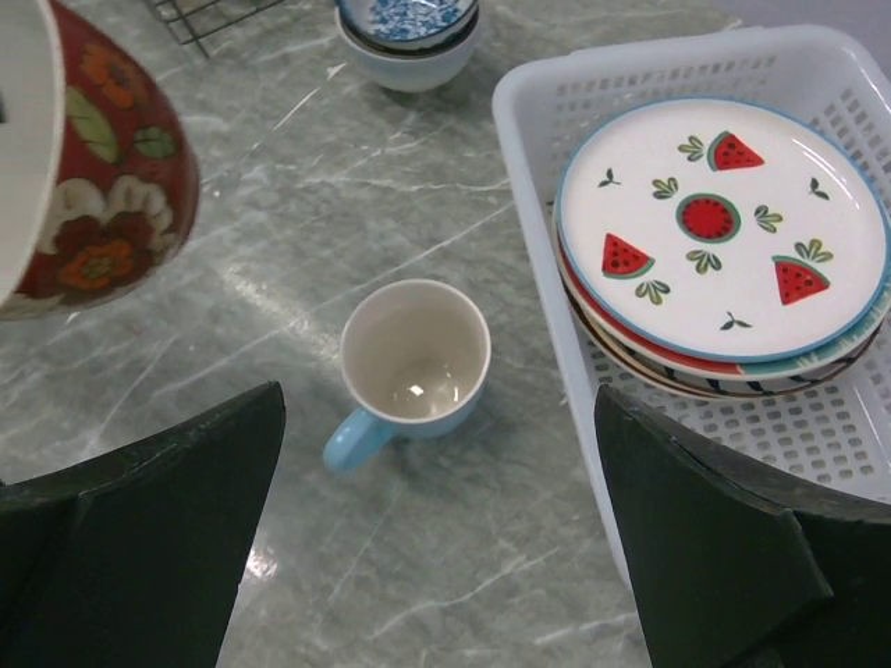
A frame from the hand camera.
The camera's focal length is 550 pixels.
Can you tell me which way the gripper should slide sideways to line up with the top plate located at <726, 233>?
=> right
Alignment check: must the blue-patterned bowl located at <394, 24> move left or right in the picture to be in line with the fixed gripper?
=> right
Move the plastic bin located at <824, 434>, not the camera: which way, horizontally, gets it centred in the image?
=> left
Judging by the image, which way, down or up, should the top plate located at <726, 233> go to reach the plastic bin located at <824, 434>?
=> down
